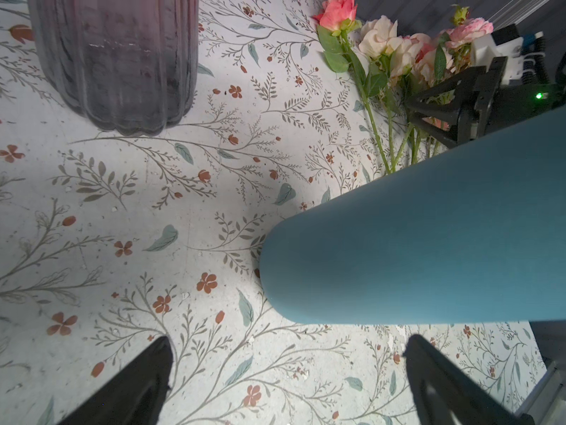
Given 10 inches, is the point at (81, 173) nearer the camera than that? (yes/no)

Yes.

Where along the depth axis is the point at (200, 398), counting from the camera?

181 millimetres.

